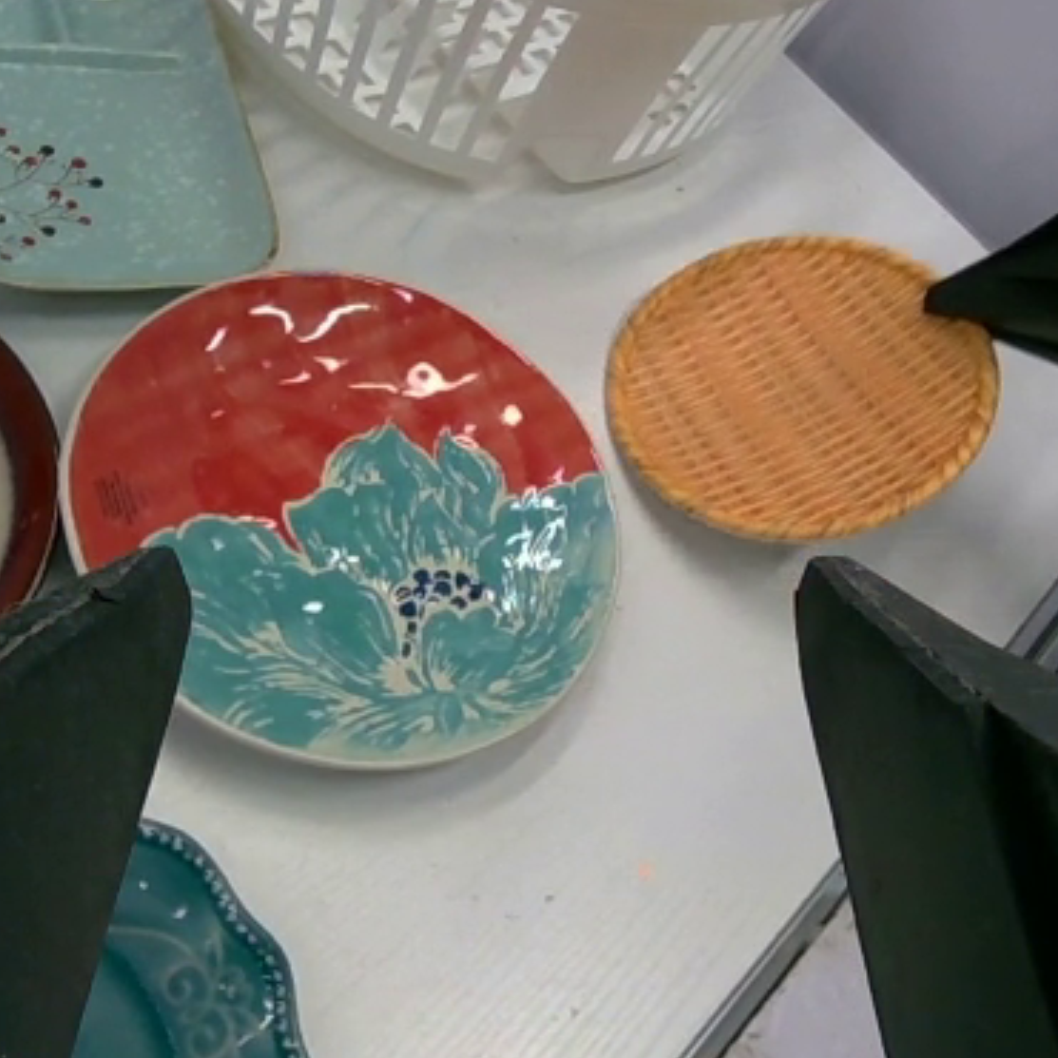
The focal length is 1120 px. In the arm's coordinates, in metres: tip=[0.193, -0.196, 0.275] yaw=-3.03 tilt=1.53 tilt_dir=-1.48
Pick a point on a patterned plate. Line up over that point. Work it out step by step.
Patterned plate: pixel (380, 497)
Spot straight below the gripper: (193, 963)
Error right in the image ≈ 0.043 m
Error up in the image ≈ 0.180 m
Image right, in the arm's axes = (cos(yaw), sin(yaw)) = (cos(-3.03), sin(-3.03)) = (-0.994, -0.111)
Image up, in the arm's axes = (-sin(yaw), cos(yaw)) = (0.111, -0.994)
Move = error right · image right + error up · image up = 0.043 · (-0.994, -0.111) + 0.180 · (0.111, -0.994) = (-0.023, -0.184) m
Goal = tip + move = (0.193, -0.196) + (-0.023, -0.184) = (0.170, -0.380) m
Length of the move = √((-0.023)² + (-0.184)²) = 0.185 m
Lined up to begin with (within 0.02 m)? 0.185 ≥ 0.02, so no
